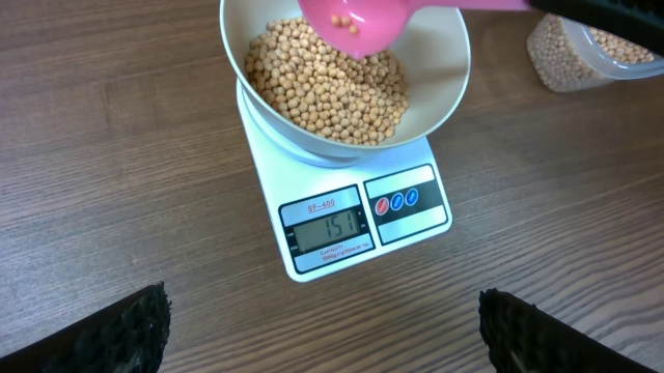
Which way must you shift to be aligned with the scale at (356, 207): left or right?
Right

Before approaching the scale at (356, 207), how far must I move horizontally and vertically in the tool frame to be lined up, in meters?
0.019 meters right / 0.064 meters down

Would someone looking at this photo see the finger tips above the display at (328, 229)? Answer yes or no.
No

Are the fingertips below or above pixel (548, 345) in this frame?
Above

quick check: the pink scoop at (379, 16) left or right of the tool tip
Right

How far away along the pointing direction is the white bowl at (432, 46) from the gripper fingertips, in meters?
Approximately 0.214 meters

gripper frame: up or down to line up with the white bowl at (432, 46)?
Up

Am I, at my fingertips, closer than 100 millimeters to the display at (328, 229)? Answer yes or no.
No

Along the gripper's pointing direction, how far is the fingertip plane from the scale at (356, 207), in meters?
Approximately 0.169 meters

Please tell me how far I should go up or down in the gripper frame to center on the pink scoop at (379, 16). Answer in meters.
0.076 meters up

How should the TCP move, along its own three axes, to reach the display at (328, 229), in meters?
0.003 meters left / 0.076 meters down / 0.155 meters forward

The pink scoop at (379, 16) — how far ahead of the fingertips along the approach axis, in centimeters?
Approximately 15.0 centimeters

